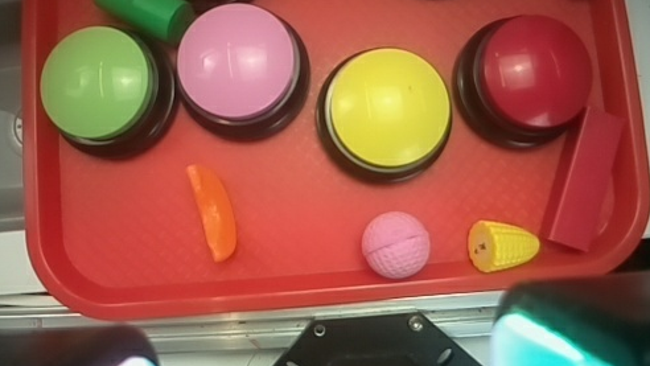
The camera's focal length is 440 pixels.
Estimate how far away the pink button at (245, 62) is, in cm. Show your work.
True size ≈ 7.2 cm
Opposite edges: (177, 62), (296, 62)
Size in the image = 296 - 177 = 119 px
Depth = focal length · true size / size in the image = 440 · 7.2 / 119 = 26.6 cm
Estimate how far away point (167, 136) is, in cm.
29.3
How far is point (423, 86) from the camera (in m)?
0.261
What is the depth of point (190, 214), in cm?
29.2
